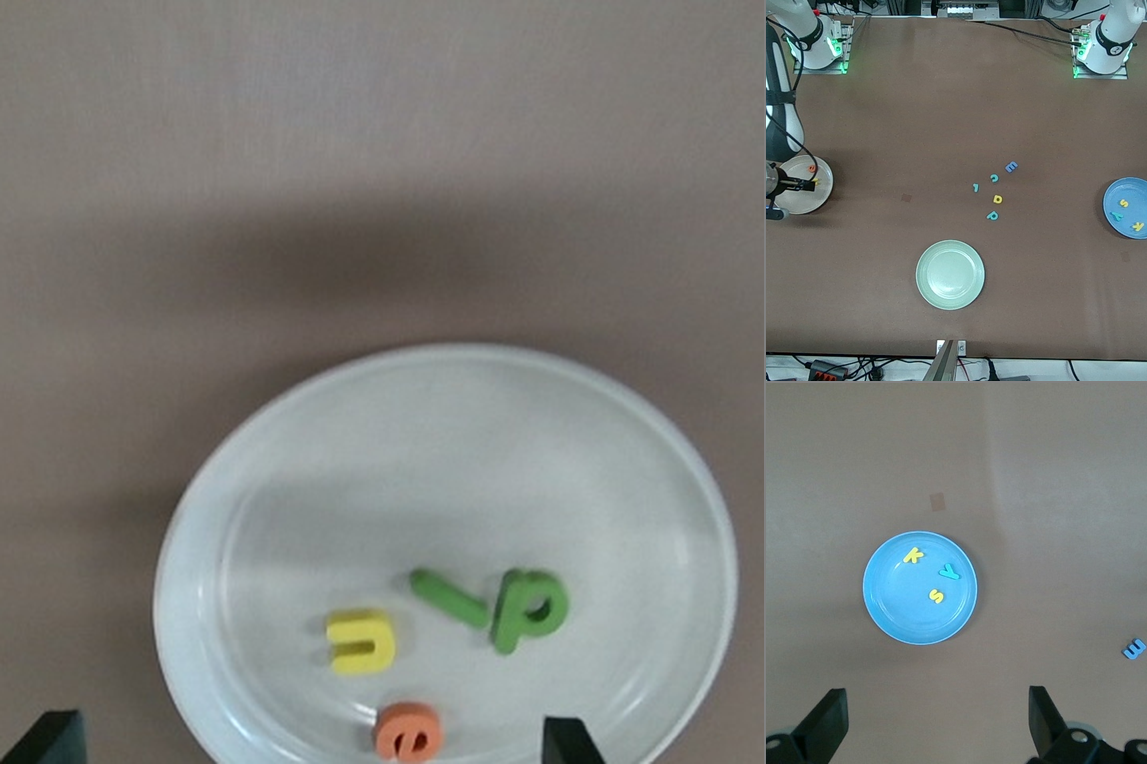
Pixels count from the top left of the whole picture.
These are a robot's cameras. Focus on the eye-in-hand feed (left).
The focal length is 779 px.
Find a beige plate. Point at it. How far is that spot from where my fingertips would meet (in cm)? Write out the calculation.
Where the fingertips would meet: at (320, 732), depth ≈ 16.4 cm
Beige plate: at (448, 468), depth ≈ 26.8 cm
Ahead = object depth - fingertip depth = 26.8 - 16.4 = 10.4 cm
Right of the fingertips ≈ 3.7 cm
Down from the fingertips ≈ -5.4 cm
Total distance = sqrt(ahead^2 + right^2 + down^2) = sqrt(10.4^2 + 3.7^2 + (-5.4)^2) = 12.3 cm
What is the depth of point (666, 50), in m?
0.23
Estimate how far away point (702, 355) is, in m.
0.26
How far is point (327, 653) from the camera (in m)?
0.29
